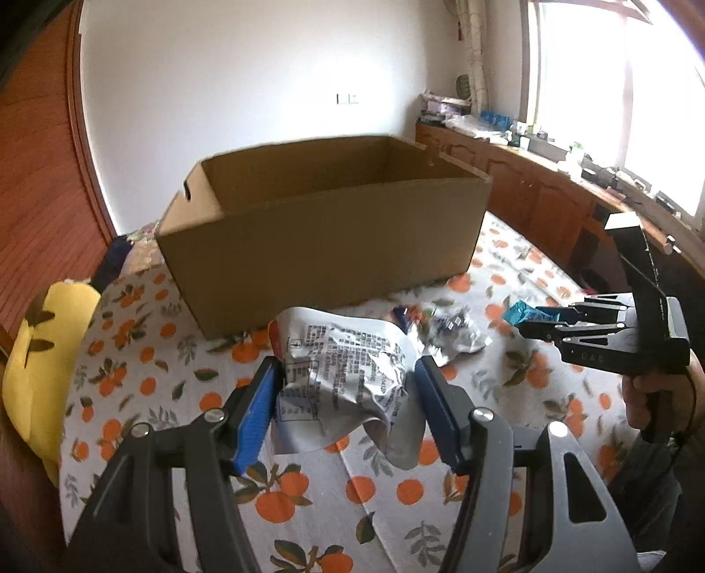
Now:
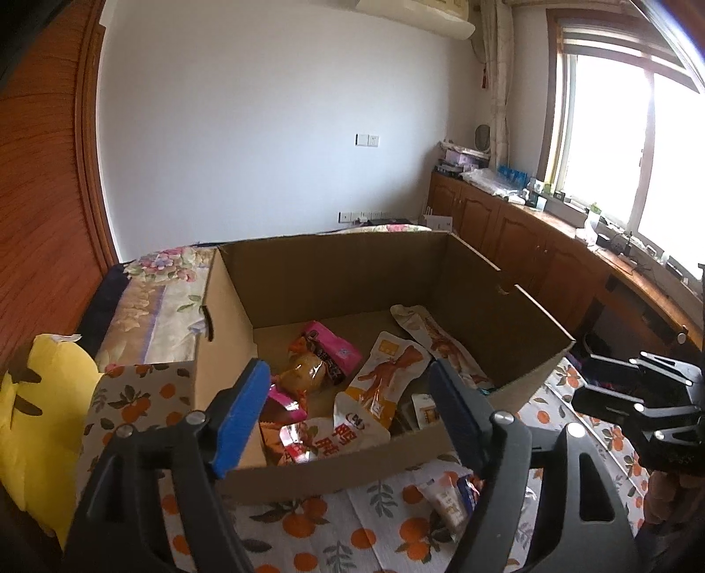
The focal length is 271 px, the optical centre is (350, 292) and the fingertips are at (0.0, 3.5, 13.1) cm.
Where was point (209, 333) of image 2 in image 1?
[187, 196]
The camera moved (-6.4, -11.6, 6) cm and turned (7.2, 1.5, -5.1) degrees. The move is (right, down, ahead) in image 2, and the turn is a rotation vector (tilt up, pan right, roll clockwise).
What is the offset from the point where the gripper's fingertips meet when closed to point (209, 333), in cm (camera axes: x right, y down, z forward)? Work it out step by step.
Same point in image 1: (187, 196)
Lens distortion: too large to triangulate
Depth ≈ 18.4 cm
Right of the camera ≈ -10.7 cm
Down from the camera ≈ 3.1 cm
Offset = (right, down, depth) - fingertips = (-10.7, 3.1, 18.4) - (0.0, 3.5, 13.1) = (-10.7, -0.4, 5.3) cm
Between the fingers? no
